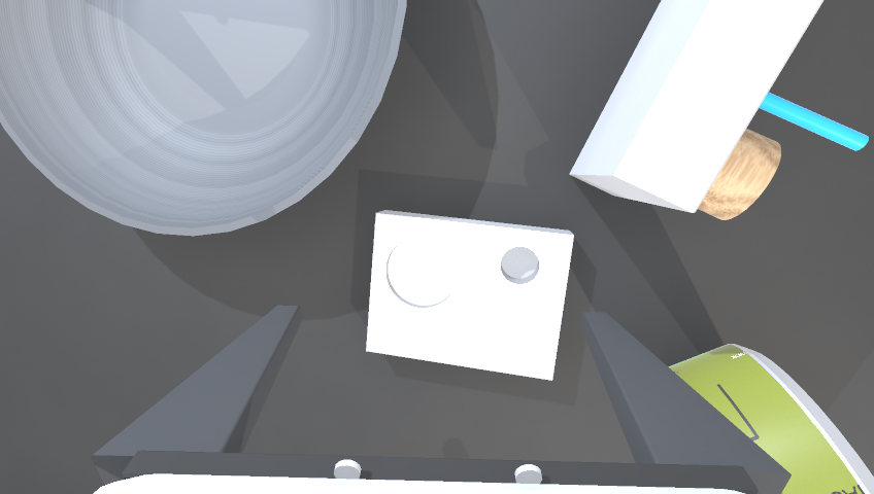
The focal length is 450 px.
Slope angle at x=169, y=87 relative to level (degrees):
2
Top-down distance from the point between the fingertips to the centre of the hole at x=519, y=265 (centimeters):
3
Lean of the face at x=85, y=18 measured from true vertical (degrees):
55
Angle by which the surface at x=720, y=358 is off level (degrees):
84
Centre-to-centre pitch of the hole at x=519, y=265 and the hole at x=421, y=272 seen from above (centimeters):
4
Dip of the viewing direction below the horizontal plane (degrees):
77
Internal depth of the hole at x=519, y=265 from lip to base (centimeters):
1
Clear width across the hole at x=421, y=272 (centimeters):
3
